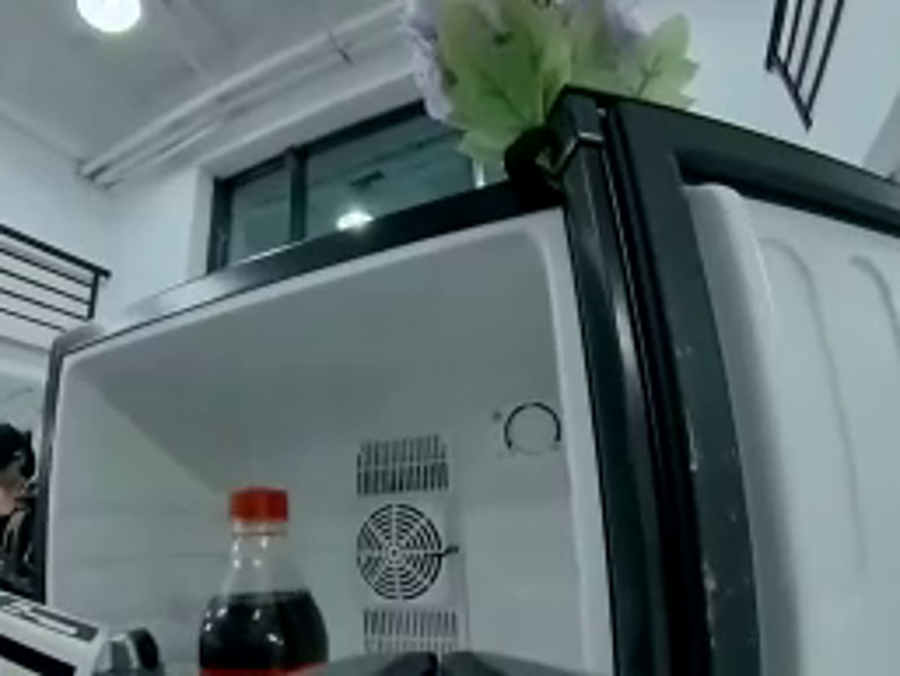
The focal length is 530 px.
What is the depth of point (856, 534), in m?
0.167
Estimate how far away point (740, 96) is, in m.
2.853
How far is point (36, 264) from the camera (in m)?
4.067
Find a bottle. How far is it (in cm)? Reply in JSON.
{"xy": [267, 625], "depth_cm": 22.8}
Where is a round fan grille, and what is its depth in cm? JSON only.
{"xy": [397, 544], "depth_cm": 43.9}
